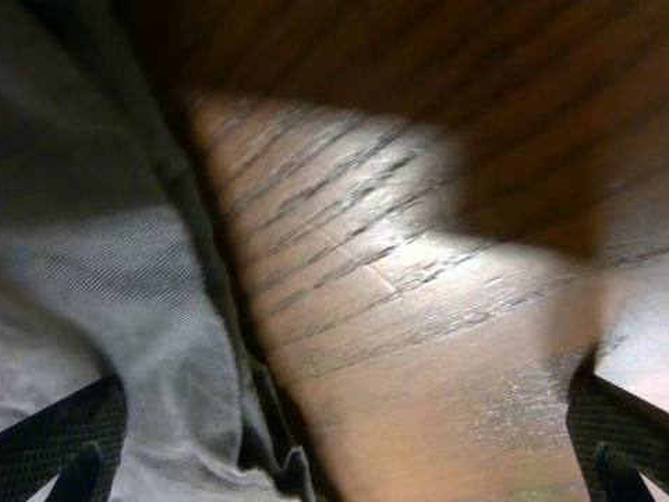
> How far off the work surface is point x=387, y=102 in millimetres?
0 millimeters
